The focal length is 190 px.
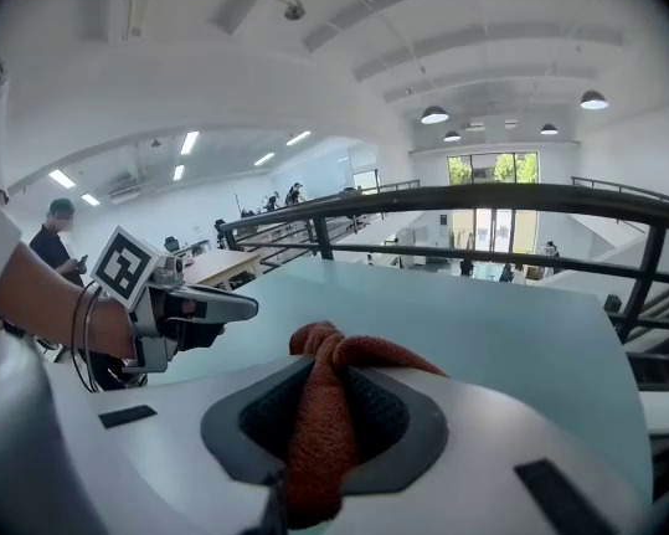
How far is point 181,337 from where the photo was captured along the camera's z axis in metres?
0.20

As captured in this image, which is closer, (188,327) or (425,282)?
(188,327)

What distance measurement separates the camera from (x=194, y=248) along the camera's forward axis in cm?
333.4

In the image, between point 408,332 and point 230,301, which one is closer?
point 230,301

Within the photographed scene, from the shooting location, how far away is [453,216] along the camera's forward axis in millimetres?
6571

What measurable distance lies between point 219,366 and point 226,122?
8.153 feet

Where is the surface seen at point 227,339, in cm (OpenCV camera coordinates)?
(-30.1, 20.6, 46.8)

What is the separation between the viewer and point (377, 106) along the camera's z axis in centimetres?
384.0

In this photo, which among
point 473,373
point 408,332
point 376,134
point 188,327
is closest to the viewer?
point 188,327

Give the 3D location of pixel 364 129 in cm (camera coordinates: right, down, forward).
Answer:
(68.8, -309.2, 361.5)

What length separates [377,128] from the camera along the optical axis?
4015 mm

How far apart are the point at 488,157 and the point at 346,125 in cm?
525.3

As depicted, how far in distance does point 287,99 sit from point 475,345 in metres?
3.34

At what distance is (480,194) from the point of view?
1.517 ft

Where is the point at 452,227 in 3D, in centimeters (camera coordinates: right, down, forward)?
(469.5, -156.2, 669.3)

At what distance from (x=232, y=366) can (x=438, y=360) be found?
44.2cm

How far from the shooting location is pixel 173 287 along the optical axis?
174 mm

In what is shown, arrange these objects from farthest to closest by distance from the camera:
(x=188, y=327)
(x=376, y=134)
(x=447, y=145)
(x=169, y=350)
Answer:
(x=447, y=145) → (x=376, y=134) → (x=188, y=327) → (x=169, y=350)

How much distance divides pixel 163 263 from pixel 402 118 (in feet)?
23.91

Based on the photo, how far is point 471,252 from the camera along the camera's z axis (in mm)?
576

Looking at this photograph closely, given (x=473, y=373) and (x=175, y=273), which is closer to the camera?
(x=175, y=273)

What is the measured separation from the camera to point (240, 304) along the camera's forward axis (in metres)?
0.21

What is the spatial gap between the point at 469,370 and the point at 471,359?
26 mm
